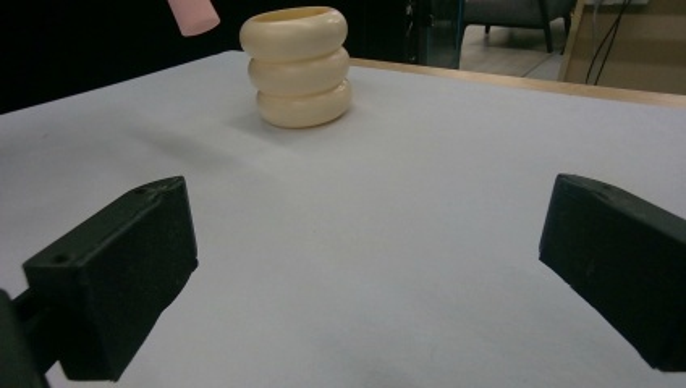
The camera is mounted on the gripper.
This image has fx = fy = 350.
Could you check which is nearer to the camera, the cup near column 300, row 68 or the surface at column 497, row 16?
the cup near column 300, row 68

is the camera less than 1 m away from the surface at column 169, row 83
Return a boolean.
true

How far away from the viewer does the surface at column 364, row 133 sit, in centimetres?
33.2 cm

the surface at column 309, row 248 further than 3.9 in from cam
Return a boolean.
true

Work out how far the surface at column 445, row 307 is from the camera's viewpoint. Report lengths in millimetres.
167 mm

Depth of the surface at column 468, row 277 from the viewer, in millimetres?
180 mm

